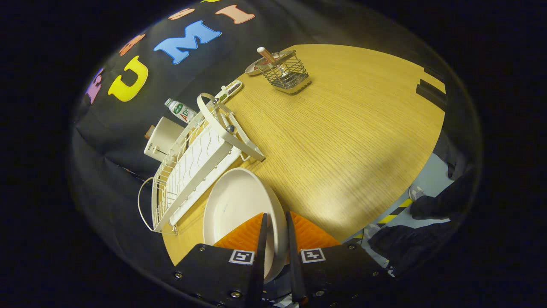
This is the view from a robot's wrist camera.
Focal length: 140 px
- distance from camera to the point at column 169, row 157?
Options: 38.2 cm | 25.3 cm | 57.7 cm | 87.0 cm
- 38.2 cm
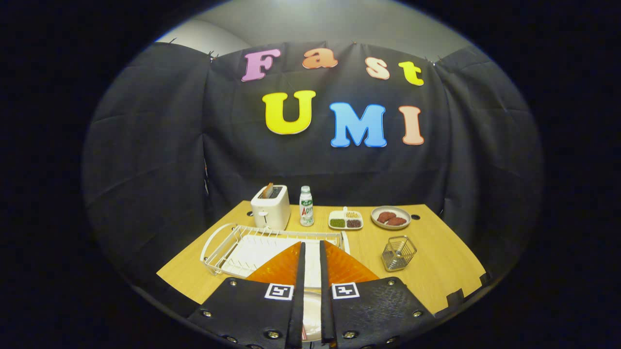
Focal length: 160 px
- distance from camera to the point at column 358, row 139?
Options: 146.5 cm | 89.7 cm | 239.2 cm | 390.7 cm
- 89.7 cm
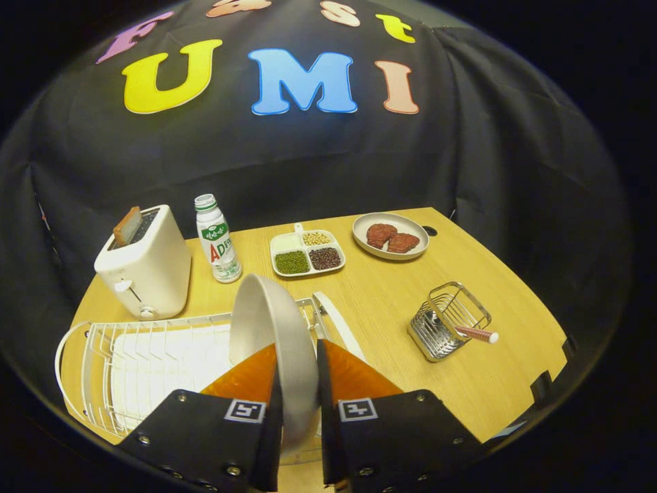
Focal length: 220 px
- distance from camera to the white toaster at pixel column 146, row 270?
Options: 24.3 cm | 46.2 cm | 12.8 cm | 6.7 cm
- 24.3 cm
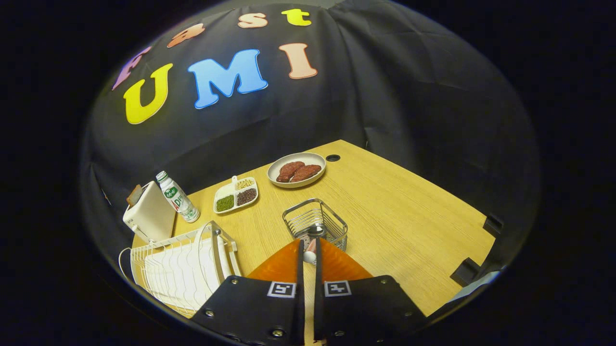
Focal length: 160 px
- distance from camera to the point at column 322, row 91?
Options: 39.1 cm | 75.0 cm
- 75.0 cm
